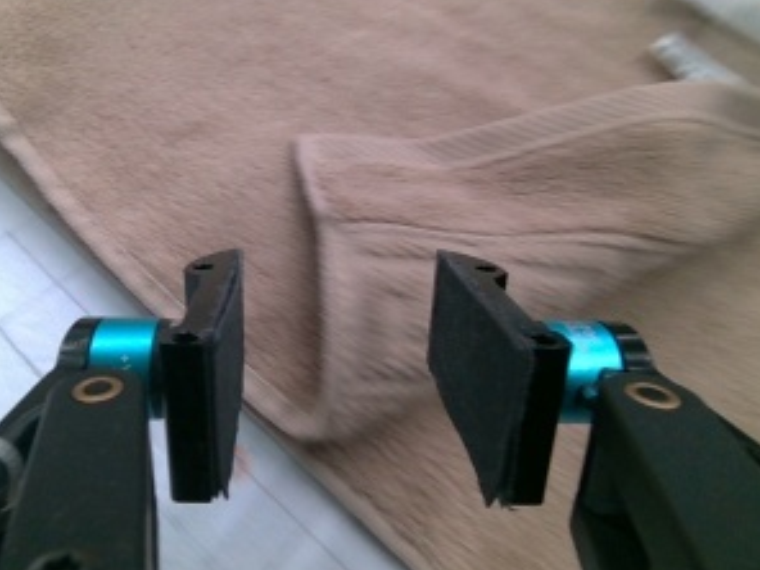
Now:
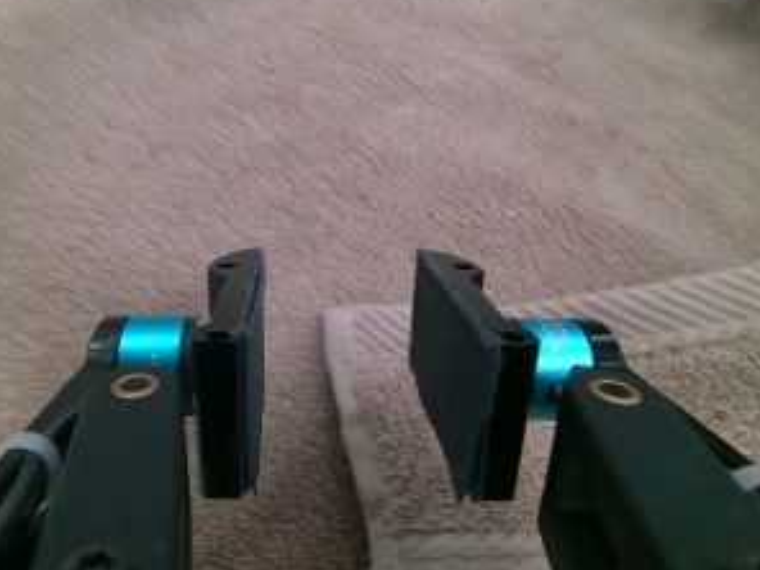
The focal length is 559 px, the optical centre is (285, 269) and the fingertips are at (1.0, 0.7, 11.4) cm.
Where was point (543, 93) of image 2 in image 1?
[462, 27]
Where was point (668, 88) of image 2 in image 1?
[559, 32]
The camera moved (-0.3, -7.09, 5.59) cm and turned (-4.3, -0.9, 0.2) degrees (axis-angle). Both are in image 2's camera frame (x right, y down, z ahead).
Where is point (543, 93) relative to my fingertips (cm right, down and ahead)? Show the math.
Match in image 1: (462, 27)
Lens distortion: small
With the camera's turn undone = (462, 27) rotated by (4.3, 0.9, -0.2) degrees = (477, -27)
Shift in y = -27 - 93 = -120 px
Pixels from centre = -27 - 269 = -296 px
Depth = (focal length * move down - pixels from centre * move ahead) / shift = (559 * (-7.09) - (-296) * 5.59) / (-120) = (-3963.31 - (-1654.64)) / (-120) = -2308.67 / (-120) = 19.2 cm
Right of the camera = (x - centre x) * depth / focal length = (543 - 285) * 19.2 / 559 = 8.9 cm
Down from the camera = (y - centre y) * depth / focal length = (93 - 269) * 19.2 / 559 = -6.0 cm
From the fingertips = (right, down, depth) - fingertips = (8.9, -6.0, 19.2) - (1.0, 0.7, 11.4) = (7.9, -6.7, 7.8) cm
If I closed now, would that point be between the fingertips? no
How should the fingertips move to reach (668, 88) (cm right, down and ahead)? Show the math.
Match in image 1: (559, 32)
Lens distortion: small
With the camera's turn undone = (559, 32) rotated by (4.3, 0.9, -0.2) degrees = (579, -22)
Shift in y = -22 - 88 = -110 px
Pixels from centre = -22 - 269 = -291 px
Depth = (focal length * move down - pixels from centre * move ahead) / shift = (559 * (-7.09) - (-291) * 5.59) / (-110) = (-3963.31 - (-1626.69)) / (-110) = -2336.62 / (-110) = 21.2 cm
Right of the camera ≈ 14.7 cm
Down from the camera ≈ -7.0 cm
From the fingertips = (right, down, depth) - fingertips = (14.7, -7.0, 21.2) - (1.0, 0.7, 11.4) = (13.7, -7.7, 9.8) cm
If I closed now, would that point be between the fingertips? no
